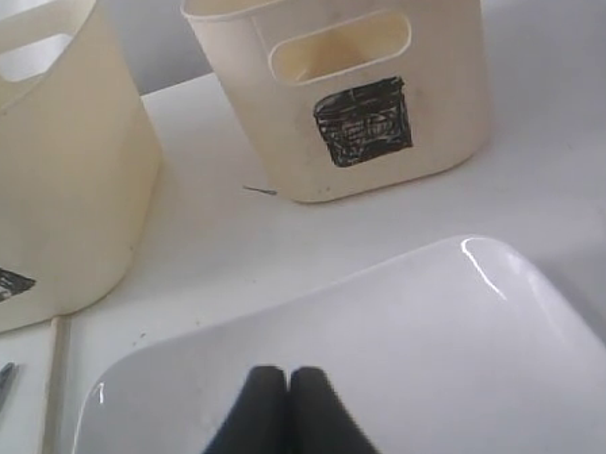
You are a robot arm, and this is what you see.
Q1. Can you tell how far the white plate near <455, 343> is from the camera?
A. 70 mm B. 330 mm C. 713 mm D. 152 mm
A1. B

Q2. Figure out whether the surface at <598, 262> or the surface at <18, 0> is nearer the camera.
A. the surface at <18, 0> B. the surface at <598, 262>
A2. B

Q3. What's the depth to the surface at <294, 408>?
A. 211 mm B. 97 mm C. 45 mm D. 21 mm
A3. B

Q4. Hey, which is nearer the camera, the surface at <530, 126> or the surface at <252, 349>?
A. the surface at <252, 349> B. the surface at <530, 126>
A4. A

Q5. Tell me if the surface at <12, 384> is nearer to the camera than 1000 mm.
A. No B. Yes
A5. B

Q6. Using depth, how far is the white plate near <455, 343> from the surface at <530, 126>?
A. 193 mm B. 809 mm C. 395 mm
A6. A

Q7. Is the camera more than 790 mm away from the surface at <35, 307>?
A. Yes B. No
A7. B

